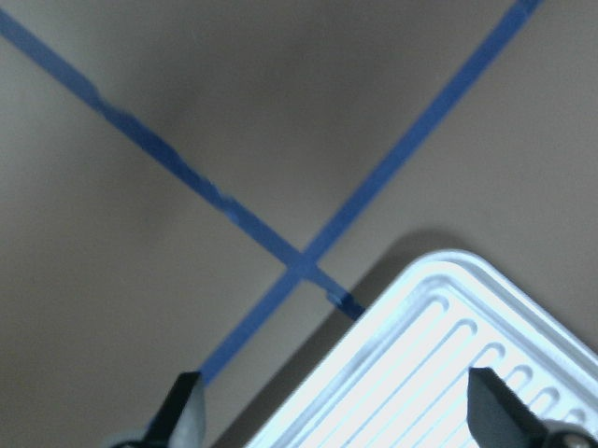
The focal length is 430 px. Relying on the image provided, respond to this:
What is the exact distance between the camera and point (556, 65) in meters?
0.209

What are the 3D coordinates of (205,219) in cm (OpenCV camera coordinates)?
(-4.8, -0.2, 21.6)

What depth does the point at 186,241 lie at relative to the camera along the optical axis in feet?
0.714

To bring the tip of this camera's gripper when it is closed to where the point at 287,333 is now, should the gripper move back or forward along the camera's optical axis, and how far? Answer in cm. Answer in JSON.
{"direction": "forward", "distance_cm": 6.4}

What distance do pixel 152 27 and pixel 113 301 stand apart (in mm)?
136

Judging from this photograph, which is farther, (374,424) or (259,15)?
(374,424)

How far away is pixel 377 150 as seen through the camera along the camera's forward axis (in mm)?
213

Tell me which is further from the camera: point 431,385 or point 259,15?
point 431,385

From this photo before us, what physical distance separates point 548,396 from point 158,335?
0.206m

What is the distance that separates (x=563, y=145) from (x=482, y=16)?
7.5cm

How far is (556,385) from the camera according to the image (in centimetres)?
22.6

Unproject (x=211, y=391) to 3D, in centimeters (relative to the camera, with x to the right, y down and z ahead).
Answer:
(-4.7, 8.8, 22.8)

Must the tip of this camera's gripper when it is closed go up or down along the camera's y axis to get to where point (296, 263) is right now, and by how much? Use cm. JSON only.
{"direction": "up", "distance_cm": 3.8}

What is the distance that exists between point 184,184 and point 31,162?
0.075 m

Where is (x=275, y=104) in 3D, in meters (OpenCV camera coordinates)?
(-0.012, -0.058, 0.210)

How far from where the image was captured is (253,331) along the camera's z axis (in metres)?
0.224

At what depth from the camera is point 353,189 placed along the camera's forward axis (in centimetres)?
21.6

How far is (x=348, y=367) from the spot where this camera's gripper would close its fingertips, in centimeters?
6.7

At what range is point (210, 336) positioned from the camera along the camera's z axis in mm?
224

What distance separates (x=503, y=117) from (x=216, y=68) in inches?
5.55

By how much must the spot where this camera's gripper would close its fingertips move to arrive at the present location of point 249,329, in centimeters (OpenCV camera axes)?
(-3.8, -0.3, 6.3)

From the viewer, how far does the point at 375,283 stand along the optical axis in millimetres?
221

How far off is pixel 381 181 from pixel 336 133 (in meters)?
0.032

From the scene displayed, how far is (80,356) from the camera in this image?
0.224m
